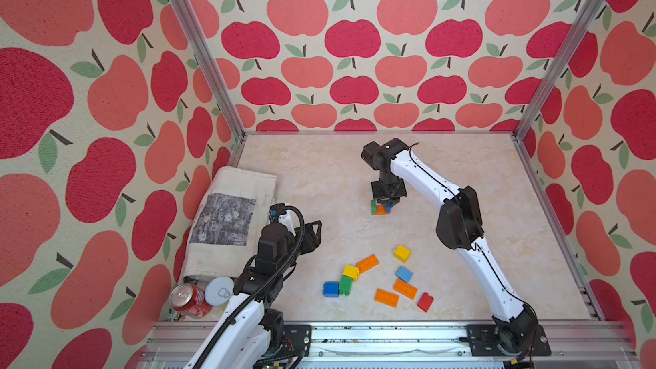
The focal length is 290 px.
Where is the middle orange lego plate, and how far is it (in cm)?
(401, 286), 83.4 cm
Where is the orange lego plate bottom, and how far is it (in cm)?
(387, 299), 81.2 cm
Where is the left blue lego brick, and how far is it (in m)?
(330, 289), 0.814 m
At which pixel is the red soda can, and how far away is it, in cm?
(195, 299), 73.0 cm
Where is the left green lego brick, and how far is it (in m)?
(345, 282), 0.832 m
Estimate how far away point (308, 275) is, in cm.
87.1
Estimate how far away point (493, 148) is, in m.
1.184
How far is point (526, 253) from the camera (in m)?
0.902
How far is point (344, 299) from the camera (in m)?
0.817
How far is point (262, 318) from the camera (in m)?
0.584
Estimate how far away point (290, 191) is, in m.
1.064
